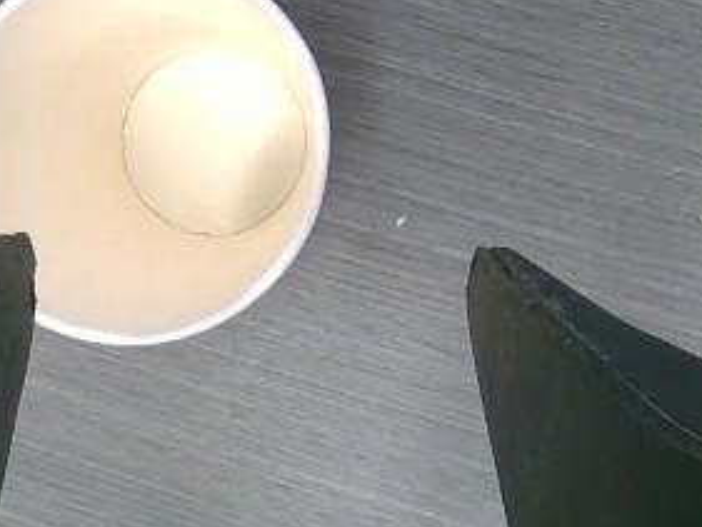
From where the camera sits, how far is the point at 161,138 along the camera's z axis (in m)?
0.31

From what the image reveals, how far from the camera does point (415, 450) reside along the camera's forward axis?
1.084ft

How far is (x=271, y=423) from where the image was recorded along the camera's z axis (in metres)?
0.33

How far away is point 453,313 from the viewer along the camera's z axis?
0.32m

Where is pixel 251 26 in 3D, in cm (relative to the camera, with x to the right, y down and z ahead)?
(-2.5, -6.0, 24.4)

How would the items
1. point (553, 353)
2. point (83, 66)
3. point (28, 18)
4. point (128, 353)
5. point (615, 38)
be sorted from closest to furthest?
point (553, 353), point (28, 18), point (83, 66), point (615, 38), point (128, 353)

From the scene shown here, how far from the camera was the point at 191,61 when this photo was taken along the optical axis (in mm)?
309

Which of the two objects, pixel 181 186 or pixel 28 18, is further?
pixel 181 186

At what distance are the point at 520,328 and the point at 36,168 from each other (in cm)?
16.3

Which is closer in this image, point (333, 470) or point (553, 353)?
point (553, 353)

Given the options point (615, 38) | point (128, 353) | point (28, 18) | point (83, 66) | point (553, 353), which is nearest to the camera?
point (553, 353)

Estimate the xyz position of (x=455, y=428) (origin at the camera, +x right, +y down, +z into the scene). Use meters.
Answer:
(0.033, 0.052, 0.329)

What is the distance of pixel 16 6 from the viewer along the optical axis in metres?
0.21

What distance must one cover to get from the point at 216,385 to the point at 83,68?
12.1 cm

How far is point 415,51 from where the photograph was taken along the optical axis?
0.31 m

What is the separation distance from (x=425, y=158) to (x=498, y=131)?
0.03 metres

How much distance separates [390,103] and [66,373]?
142mm

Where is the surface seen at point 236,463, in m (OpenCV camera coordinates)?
(-0.039, 0.066, 0.334)

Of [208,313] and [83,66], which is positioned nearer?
[208,313]

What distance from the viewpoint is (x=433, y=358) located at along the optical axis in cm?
32.6

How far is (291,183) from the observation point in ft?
1.03

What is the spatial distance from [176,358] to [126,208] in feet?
0.19

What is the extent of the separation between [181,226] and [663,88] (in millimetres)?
159
